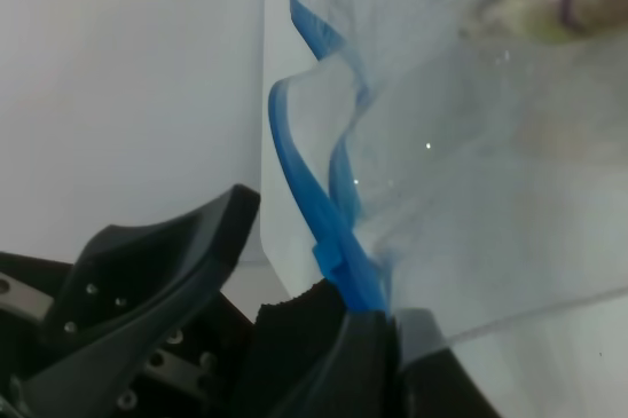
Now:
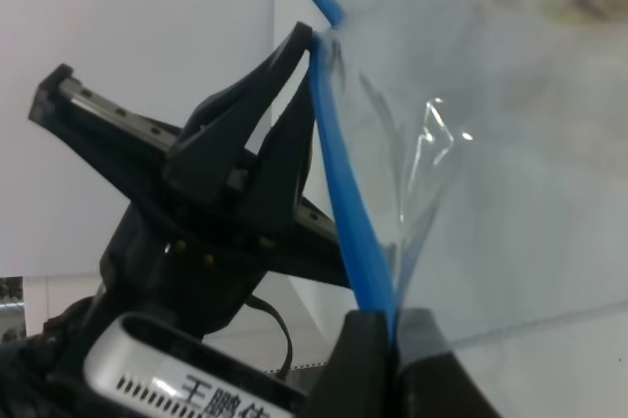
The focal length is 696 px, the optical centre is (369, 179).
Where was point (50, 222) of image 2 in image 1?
[43, 224]
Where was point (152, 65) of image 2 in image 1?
[144, 67]
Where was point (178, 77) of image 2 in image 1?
[169, 79]
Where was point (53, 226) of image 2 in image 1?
[45, 228]
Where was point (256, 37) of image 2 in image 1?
[247, 38]
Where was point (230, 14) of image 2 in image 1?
[222, 16]
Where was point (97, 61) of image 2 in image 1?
[89, 63]
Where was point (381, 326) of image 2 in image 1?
on the gripper
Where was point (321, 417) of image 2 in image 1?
on the gripper
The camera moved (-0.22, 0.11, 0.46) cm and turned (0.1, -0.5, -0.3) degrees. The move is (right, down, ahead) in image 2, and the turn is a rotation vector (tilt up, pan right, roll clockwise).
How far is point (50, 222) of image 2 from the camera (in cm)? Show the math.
In image 1: (43, 224)
Lens distortion: small
Without the rotation = (43, 224) rotated by (-0.1, 0.5, 0.3) degrees = (50, 223)
Disparity in y = 223 - 222 = 1 px, too small to triangulate
Depth: about 80.0 cm
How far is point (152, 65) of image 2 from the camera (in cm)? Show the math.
In image 1: (144, 67)
Lens distortion: small
Without the rotation = (144, 67) rotated by (-0.1, 0.5, 0.3) degrees = (151, 67)
Disparity in y = 67 - 65 = 2 px, too small to triangulate
Depth: about 75.8 cm
